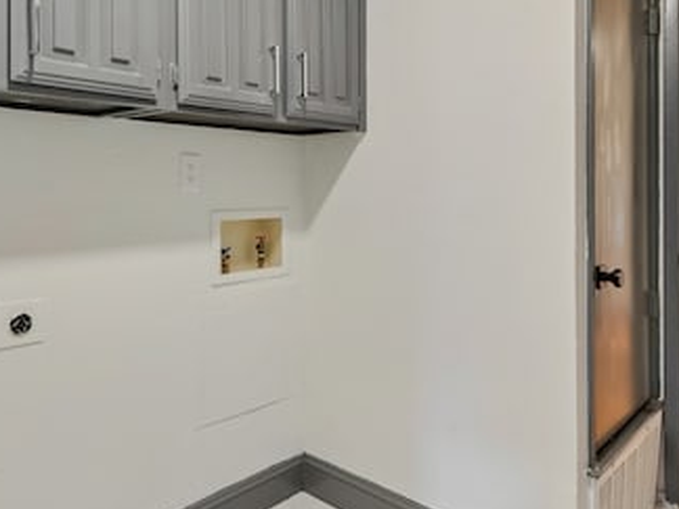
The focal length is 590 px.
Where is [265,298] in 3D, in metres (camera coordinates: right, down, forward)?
(-0.28, 0.16, 2.32)

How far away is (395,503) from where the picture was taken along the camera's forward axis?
221cm

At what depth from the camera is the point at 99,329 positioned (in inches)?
73.5

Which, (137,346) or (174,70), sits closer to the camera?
(174,70)

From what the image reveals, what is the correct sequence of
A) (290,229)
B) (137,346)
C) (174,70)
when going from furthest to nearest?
1. (290,229)
2. (137,346)
3. (174,70)

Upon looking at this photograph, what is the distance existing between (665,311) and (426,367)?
105 centimetres

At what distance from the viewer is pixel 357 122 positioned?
84.5 inches

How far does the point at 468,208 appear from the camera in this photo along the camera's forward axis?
6.27 feet

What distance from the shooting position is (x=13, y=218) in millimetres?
1660

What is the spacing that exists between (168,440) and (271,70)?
1.26 m

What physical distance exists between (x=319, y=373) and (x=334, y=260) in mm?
469

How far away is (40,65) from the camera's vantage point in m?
1.36

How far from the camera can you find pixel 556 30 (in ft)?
5.41

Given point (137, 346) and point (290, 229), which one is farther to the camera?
point (290, 229)

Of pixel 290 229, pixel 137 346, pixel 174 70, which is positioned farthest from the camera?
pixel 290 229

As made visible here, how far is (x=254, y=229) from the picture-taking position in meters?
2.32

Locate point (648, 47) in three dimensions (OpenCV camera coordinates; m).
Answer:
(1.22, -0.82, 2.19)

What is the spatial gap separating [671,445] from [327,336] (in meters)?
1.44

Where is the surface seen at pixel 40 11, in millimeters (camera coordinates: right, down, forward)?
(-679, -559, 1342)

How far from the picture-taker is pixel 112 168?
6.08 feet

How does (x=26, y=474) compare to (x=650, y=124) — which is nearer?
(x=26, y=474)

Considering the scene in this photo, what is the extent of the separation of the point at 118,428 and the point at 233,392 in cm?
43

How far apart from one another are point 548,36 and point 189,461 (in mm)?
1814
